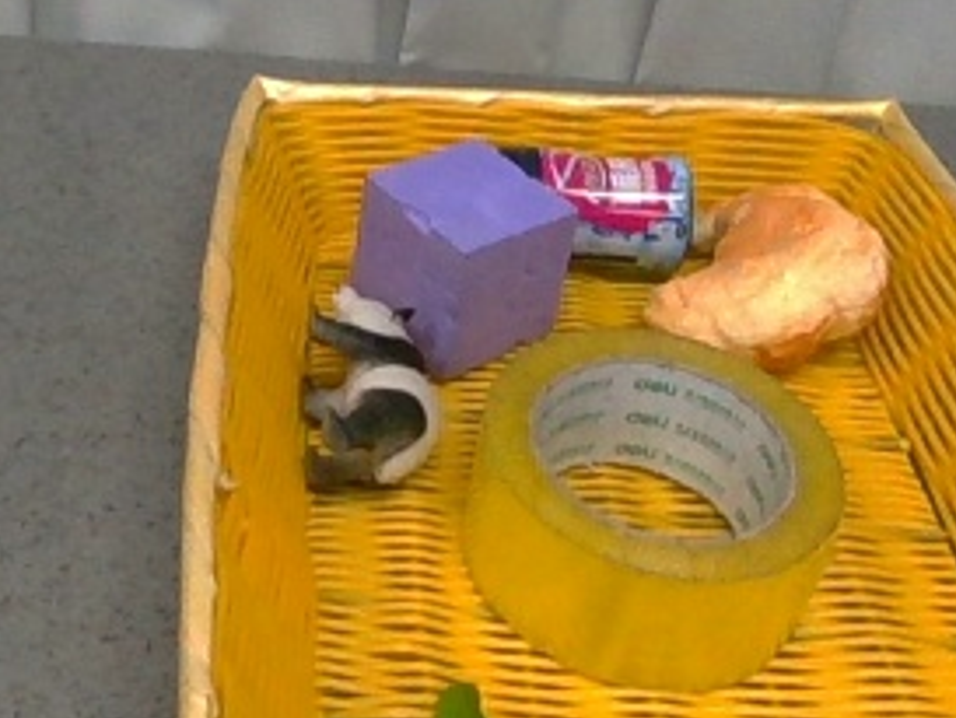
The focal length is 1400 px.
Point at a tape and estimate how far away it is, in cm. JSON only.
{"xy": [642, 607], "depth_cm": 39.6}
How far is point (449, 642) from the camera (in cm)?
42.6
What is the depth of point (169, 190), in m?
0.639
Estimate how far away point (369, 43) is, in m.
0.748
